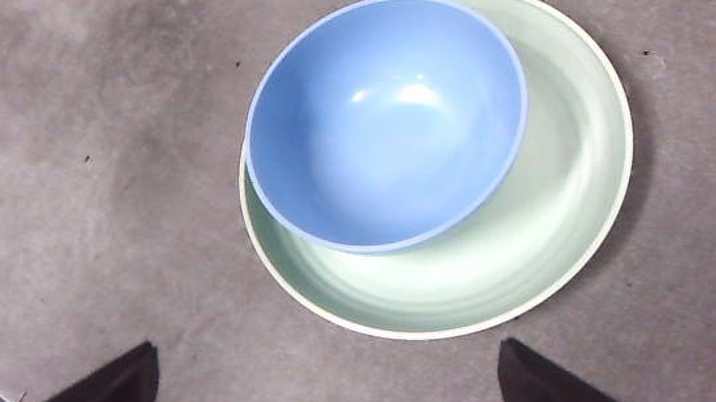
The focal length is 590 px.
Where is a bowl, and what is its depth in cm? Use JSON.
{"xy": [384, 121], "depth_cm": 34.5}
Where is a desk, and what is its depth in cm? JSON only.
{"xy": [56, 100], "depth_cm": 43.2}
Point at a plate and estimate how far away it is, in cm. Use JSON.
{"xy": [555, 206], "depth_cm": 29.4}
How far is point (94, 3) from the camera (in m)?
0.458
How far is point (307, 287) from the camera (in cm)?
30.6
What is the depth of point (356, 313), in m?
0.297
